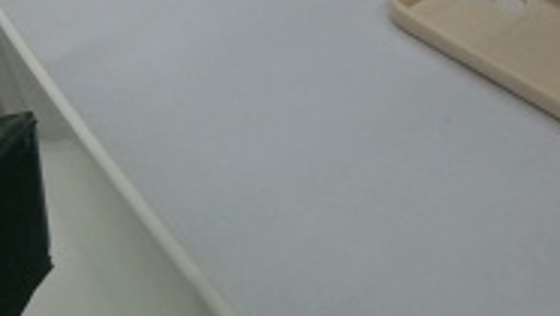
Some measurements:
- lens-to-pixel (281,79) distance: 0.305m.
- depth to pixel (332,188): 0.262m.
- Euclidean distance pixel (287,296) to pixel (332,188): 0.052m.
- depth to pixel (185,191): 0.260m.
- closer to viewer pixel (287,296) vs pixel (179,124): Pixel (287,296).
- 3D distance between pixel (281,79) and pixel (185,191): 0.077m.
- real distance pixel (158,61) to pixel (179,124): 0.046m.
- more distant of pixel (158,61) / pixel (64,139): Pixel (158,61).
